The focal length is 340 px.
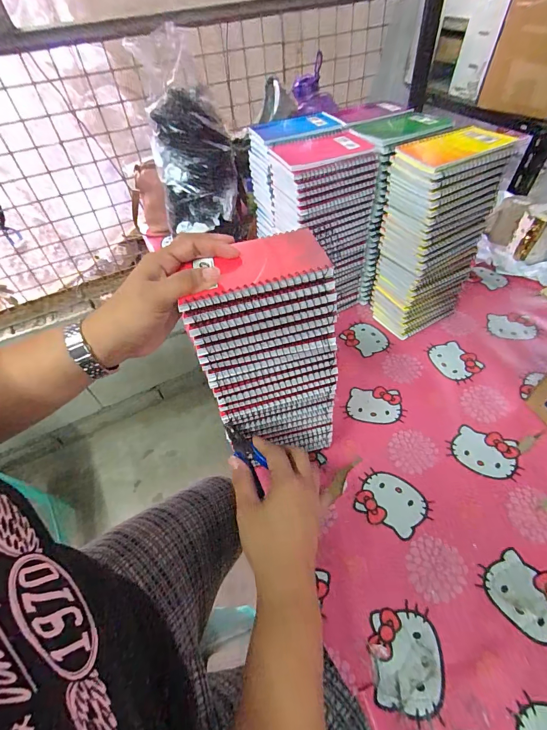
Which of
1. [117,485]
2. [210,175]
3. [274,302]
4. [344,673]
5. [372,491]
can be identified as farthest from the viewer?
[117,485]

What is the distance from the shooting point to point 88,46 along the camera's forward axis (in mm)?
739

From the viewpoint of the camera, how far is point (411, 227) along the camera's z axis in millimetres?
496

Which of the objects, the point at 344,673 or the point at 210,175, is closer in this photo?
the point at 344,673

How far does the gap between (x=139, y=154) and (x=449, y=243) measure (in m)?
0.837

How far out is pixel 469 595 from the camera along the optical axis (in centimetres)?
37.3

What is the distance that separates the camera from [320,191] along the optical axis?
479mm

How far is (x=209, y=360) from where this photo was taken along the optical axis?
0.321 metres

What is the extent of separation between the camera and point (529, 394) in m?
0.517

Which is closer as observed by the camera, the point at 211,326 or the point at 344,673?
the point at 211,326

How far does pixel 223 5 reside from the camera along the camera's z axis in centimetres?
78.4

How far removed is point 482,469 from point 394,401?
144 mm

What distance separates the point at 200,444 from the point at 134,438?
0.863 feet

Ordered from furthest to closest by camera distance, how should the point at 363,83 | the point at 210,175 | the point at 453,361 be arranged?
the point at 363,83 → the point at 210,175 → the point at 453,361

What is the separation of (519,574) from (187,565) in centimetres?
40.8

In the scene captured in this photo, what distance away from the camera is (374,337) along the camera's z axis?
24.69 inches

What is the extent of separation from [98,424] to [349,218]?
1.223 metres

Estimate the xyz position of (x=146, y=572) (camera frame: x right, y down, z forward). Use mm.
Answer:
(-164, 267, 445)

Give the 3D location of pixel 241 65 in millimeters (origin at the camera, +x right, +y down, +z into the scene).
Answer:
(-83, -771, 886)

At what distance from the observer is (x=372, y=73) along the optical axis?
40.23 inches

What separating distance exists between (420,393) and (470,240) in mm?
248

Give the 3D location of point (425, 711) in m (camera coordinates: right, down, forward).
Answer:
(0.140, 0.319, 0.317)

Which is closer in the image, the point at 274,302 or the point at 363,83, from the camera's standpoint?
the point at 274,302
